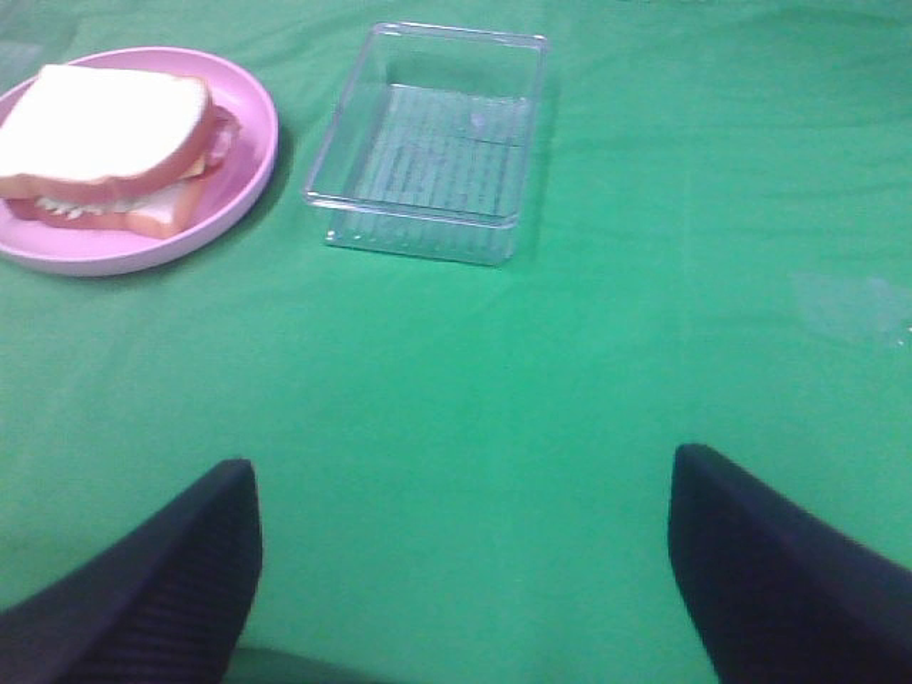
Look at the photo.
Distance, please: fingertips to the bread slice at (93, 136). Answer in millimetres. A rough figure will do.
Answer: 412 mm
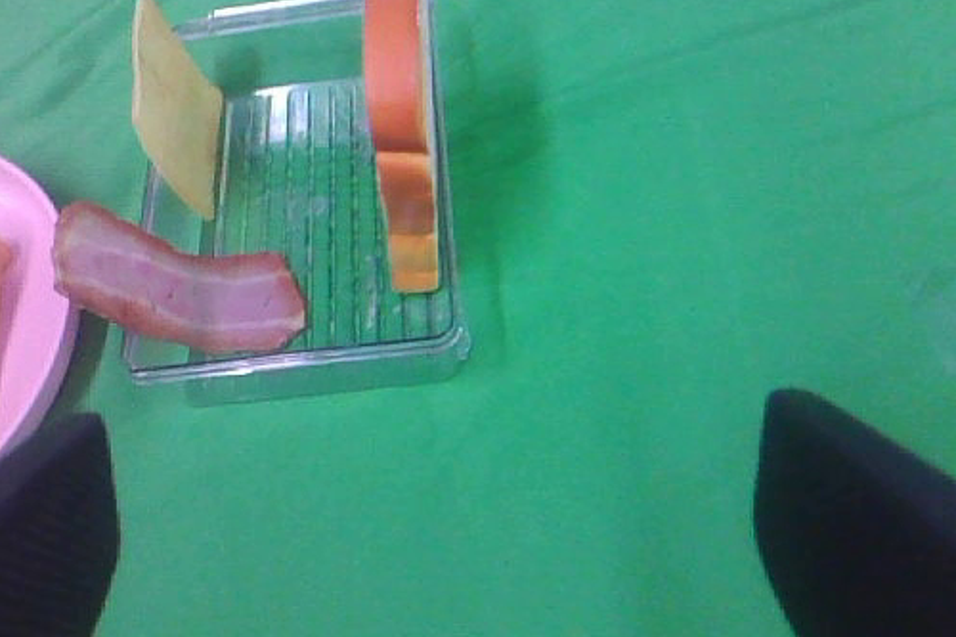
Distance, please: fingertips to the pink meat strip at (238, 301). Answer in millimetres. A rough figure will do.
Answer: 299 mm
